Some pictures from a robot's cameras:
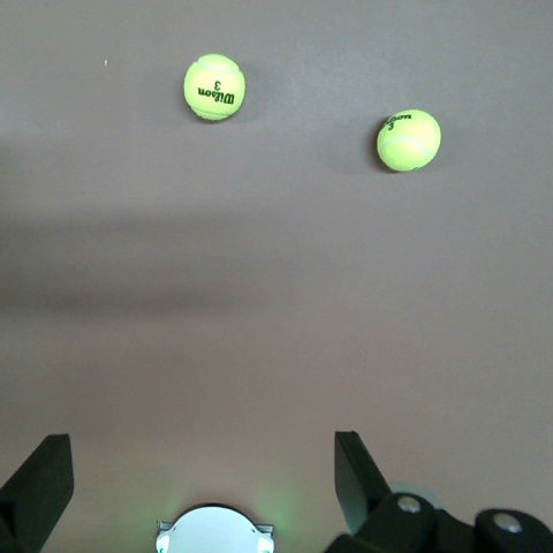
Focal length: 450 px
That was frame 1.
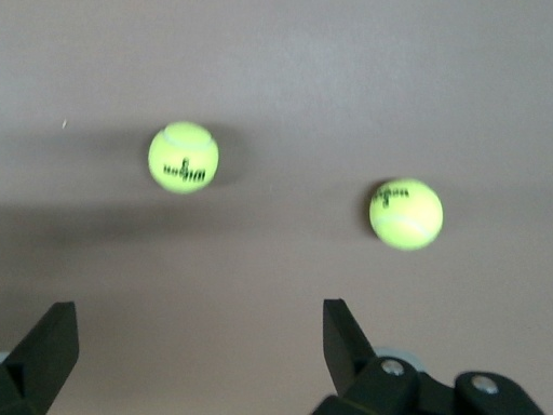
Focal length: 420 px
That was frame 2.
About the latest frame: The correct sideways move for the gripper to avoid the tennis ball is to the right.
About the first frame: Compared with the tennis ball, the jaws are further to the left in the image.
